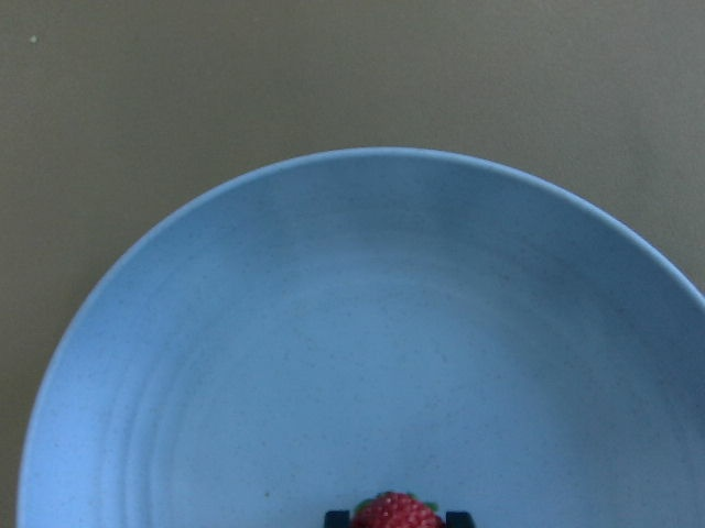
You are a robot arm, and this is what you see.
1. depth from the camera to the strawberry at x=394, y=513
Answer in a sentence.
The camera is 14.2 cm from the strawberry at x=394, y=513.
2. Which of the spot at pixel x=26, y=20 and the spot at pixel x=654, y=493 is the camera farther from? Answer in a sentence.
The spot at pixel x=26, y=20 is more distant.
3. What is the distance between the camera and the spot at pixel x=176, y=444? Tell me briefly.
Depth: 17.7 cm.
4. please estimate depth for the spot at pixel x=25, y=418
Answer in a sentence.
Its depth is about 19.5 cm.
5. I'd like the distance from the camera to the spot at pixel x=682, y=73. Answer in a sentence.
It's roughly 16.4 cm from the lens.
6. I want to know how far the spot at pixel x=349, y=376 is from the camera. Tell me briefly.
Around 17.2 cm.
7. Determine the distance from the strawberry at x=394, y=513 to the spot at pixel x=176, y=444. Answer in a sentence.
They're about 8.2 cm apart.
